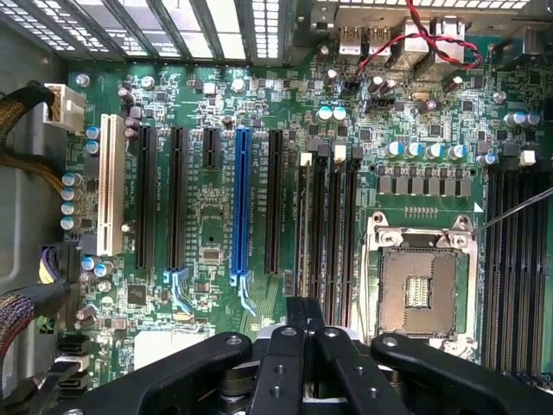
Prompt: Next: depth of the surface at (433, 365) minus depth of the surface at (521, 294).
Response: roughly -12.6cm

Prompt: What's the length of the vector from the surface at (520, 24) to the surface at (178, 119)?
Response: roughly 21.2cm

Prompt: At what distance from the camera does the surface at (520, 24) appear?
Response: roughly 19.5cm

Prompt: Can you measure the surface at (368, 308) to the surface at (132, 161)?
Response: roughly 17.9cm

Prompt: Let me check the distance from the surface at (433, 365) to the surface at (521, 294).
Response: roughly 17.2cm

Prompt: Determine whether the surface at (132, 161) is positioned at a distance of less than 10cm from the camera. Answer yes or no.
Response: no

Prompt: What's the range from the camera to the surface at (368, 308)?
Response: roughly 21.9cm

